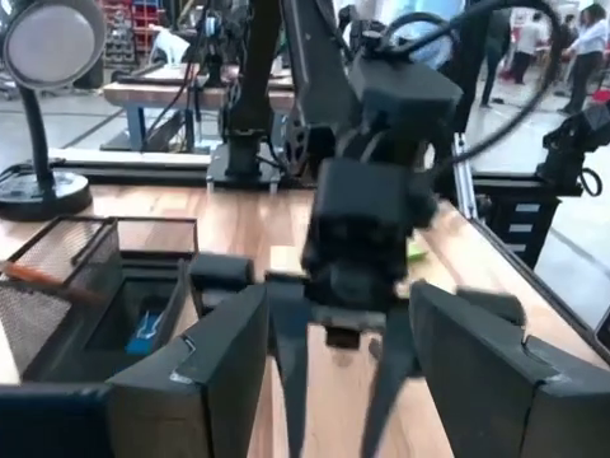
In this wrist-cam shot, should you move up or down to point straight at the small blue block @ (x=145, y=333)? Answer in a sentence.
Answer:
That's a move down.
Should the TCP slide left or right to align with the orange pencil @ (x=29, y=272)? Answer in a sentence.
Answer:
Pretty sure it's left.
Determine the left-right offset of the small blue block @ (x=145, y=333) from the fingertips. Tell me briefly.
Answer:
Approximately 16.3 cm left.
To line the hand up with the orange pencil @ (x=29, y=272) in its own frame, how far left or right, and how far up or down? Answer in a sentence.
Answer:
It's 20.0 cm left and 6.4 cm down in the gripper's frame.
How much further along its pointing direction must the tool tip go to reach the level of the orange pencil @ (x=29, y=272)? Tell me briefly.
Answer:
Estimated 15.2 cm.
